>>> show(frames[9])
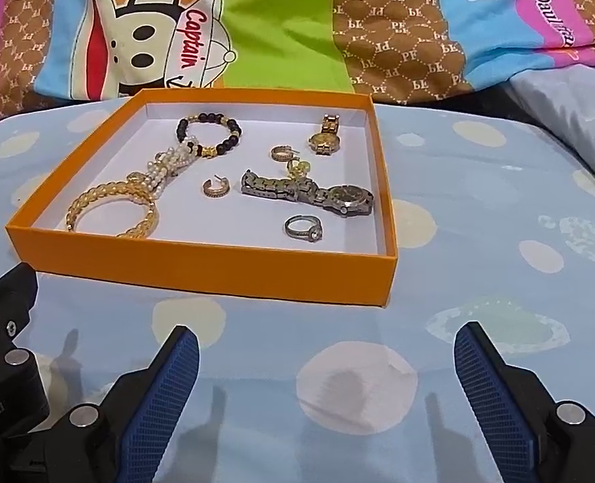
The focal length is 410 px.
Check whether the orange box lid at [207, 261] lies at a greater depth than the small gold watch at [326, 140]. No
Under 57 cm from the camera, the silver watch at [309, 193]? Yes
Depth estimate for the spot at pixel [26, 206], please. 20 cm
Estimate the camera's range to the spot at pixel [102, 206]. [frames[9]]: 25 cm
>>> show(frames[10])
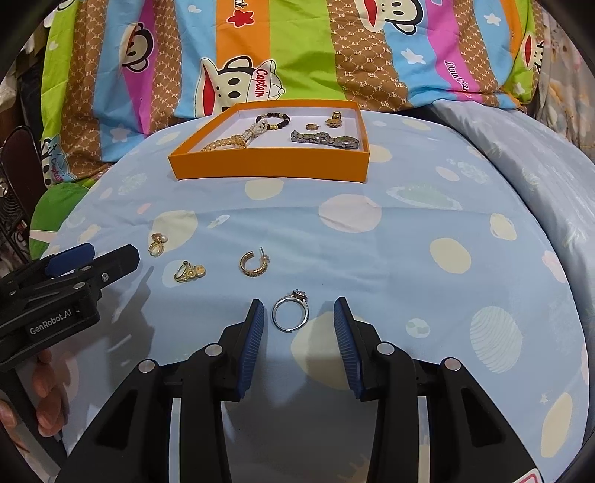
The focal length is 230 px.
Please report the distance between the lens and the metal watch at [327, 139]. 25 cm
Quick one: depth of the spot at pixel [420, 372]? 7 cm
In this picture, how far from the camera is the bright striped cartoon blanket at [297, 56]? 38 cm
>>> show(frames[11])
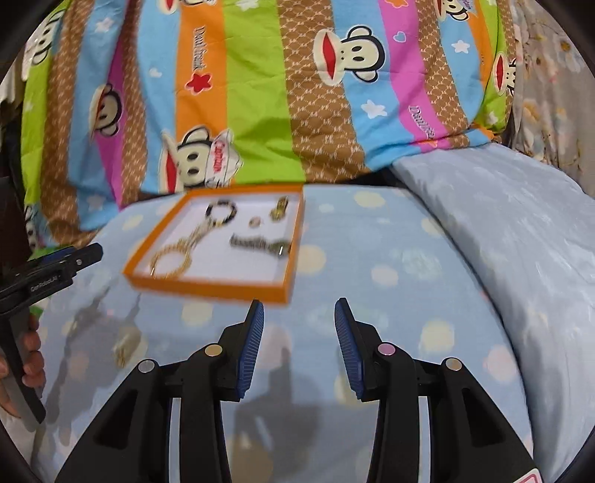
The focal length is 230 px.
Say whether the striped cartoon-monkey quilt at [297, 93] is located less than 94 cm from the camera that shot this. Yes
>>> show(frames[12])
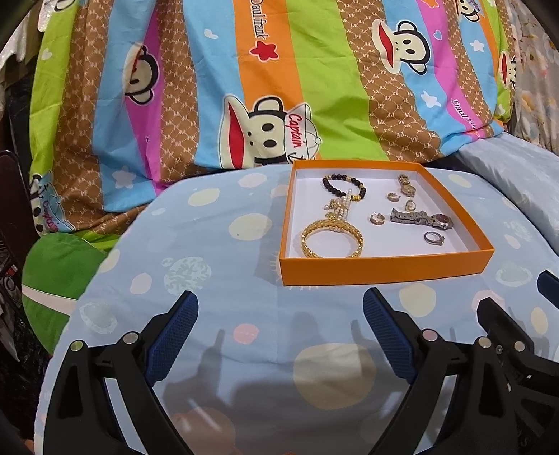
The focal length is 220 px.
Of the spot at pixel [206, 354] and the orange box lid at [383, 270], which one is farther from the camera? The orange box lid at [383, 270]
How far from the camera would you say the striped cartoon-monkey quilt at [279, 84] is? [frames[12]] 41 cm
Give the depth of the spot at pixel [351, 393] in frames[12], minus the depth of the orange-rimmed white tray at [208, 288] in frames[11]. -11 cm
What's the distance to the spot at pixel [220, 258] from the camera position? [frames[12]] 21 cm
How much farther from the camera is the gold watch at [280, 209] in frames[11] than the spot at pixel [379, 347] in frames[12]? 22 cm
